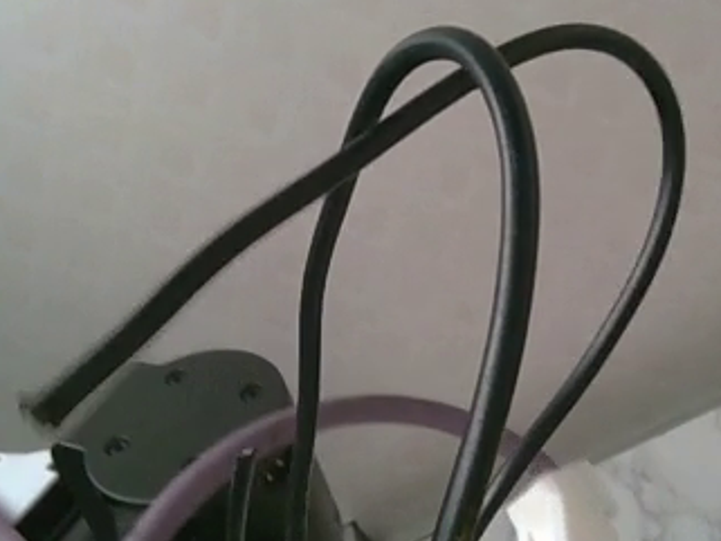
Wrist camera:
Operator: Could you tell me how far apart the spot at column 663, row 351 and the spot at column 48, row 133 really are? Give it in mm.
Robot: 526 millimeters
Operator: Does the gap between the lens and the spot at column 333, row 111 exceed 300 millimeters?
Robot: Yes
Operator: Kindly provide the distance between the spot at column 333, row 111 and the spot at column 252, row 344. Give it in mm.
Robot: 200 millimeters
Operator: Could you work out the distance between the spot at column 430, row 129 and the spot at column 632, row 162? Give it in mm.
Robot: 164 millimeters
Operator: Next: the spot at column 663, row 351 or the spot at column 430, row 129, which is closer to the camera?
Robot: The spot at column 430, row 129
